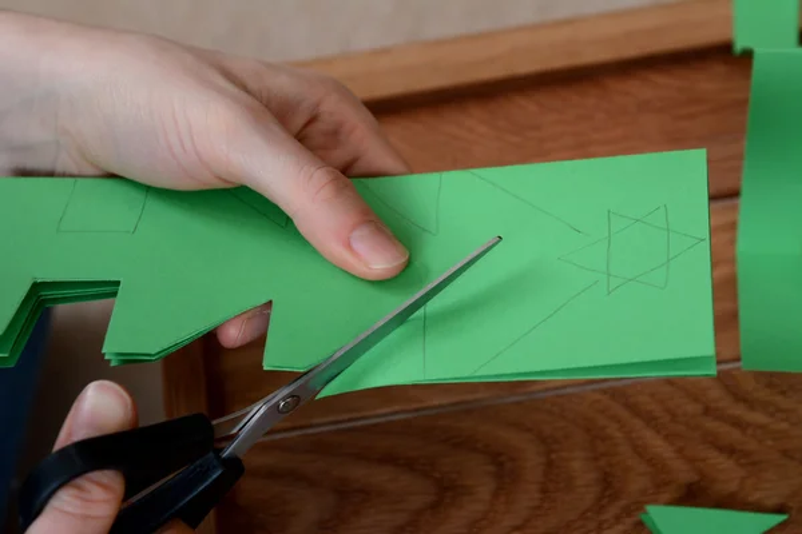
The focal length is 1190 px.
Is the metal scissor blade at (336, 362) located more distant from the camera compared to pixel (465, 102)? Reply YES or NO. -> NO
What distance separates pixel (616, 401) from the camera? Reply in plain English. -> I'd estimate 49.1 cm.
Which is the more faraway one, pixel (56, 74) or the black scissor handle at (120, 457)? Reply in plain English. -> It would be pixel (56, 74).
Depth estimate for pixel (775, 322), please. Reply in plain English. -> 47.9 cm, roughly.
Work out how far the metal scissor blade at (336, 362) is from the black scissor handle at (120, 457). Reply in plain English. -> Roughly 7.9 cm in a straight line.
What distance separates pixel (56, 74) from pixel (616, 401)? Reply in plain English. -> 27.1 cm or so.
